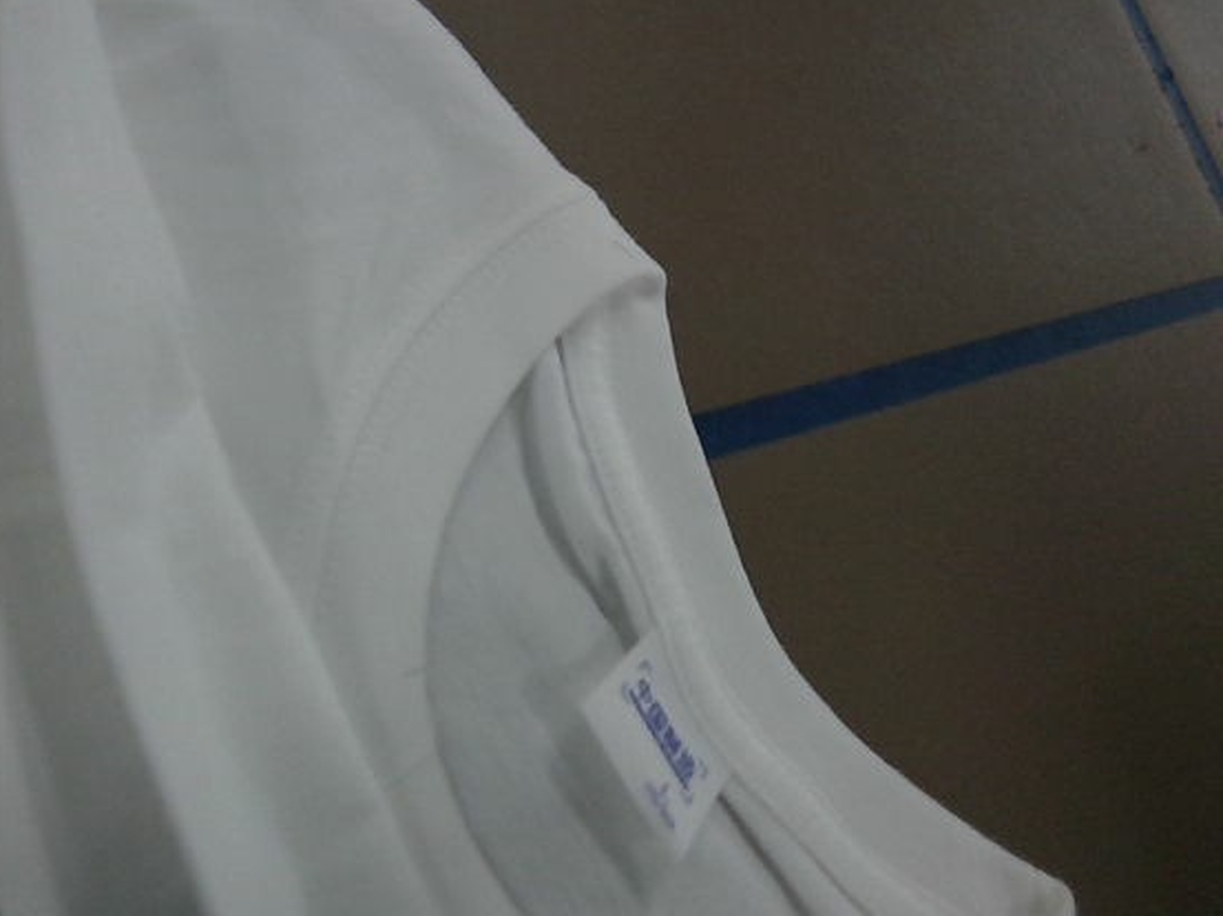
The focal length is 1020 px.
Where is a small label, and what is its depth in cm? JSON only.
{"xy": [669, 733], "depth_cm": 18.4}
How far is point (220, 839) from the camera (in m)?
0.15
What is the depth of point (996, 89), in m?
0.30
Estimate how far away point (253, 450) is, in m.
0.17
